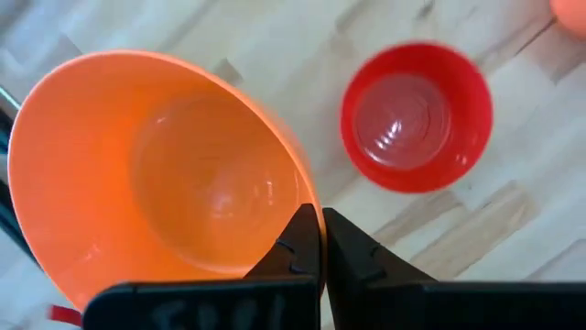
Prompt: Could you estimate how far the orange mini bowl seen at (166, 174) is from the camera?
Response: The orange mini bowl seen at (166, 174) is at a depth of 146 mm.

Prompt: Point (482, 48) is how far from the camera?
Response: The camera depth at point (482, 48) is 267 mm.

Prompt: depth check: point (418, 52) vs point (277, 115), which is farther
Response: Looking at point (418, 52) and point (277, 115), the one further back is point (277, 115).

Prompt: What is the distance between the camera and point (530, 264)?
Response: In this image, the depth of point (530, 264) is roughly 289 mm.

